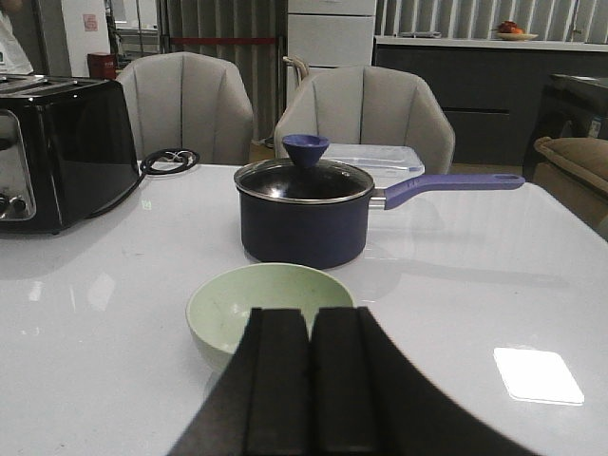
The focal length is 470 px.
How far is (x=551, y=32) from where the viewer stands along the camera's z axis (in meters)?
3.458

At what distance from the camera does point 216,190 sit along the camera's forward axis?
0.800 m

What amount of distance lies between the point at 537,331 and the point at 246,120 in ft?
3.765

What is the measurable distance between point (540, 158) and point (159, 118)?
4.360ft

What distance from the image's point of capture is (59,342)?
41.8 cm

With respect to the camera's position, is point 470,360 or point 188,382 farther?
point 470,360

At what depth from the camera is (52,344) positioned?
415 millimetres

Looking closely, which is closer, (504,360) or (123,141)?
(504,360)

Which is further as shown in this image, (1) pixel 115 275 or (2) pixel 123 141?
(2) pixel 123 141

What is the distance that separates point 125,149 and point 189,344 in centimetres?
43.2

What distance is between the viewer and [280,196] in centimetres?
55.3

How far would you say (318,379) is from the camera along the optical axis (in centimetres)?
9.0

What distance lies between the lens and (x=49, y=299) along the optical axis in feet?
1.575

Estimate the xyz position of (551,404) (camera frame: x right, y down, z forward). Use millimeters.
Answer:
(195, 146, 367)

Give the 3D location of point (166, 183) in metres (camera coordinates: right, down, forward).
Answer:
(-0.235, -0.058, 0.823)

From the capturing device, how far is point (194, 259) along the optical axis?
568 millimetres

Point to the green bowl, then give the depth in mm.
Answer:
(264,287), 446 mm

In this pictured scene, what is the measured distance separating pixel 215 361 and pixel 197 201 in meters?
0.438
